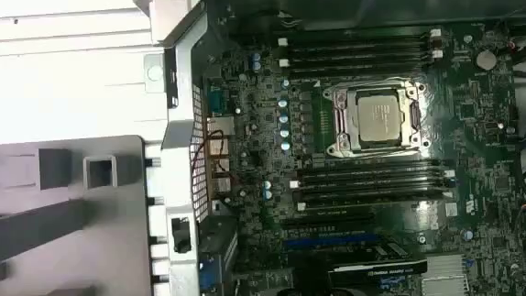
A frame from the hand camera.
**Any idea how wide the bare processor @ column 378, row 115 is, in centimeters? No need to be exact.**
Roughly 4 cm

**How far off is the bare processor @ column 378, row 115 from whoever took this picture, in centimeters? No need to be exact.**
Roughly 35 cm

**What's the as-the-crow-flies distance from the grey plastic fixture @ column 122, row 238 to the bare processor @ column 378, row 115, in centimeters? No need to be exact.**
Roughly 28 cm

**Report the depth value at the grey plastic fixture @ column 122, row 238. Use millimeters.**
Roughly 363 mm

